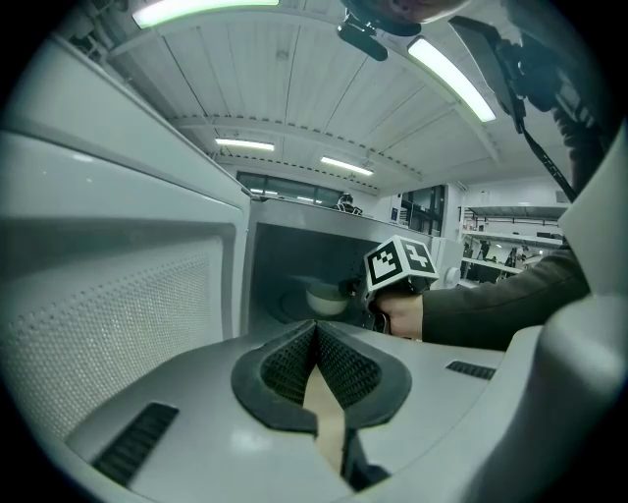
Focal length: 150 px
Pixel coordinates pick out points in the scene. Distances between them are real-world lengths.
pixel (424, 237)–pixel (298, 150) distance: 3.72 m.
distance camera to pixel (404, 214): 4.59 m.
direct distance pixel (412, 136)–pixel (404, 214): 3.15 m.
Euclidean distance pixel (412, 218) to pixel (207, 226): 5.63 m.
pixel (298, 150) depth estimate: 3.09 m.
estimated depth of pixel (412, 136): 1.88 m.
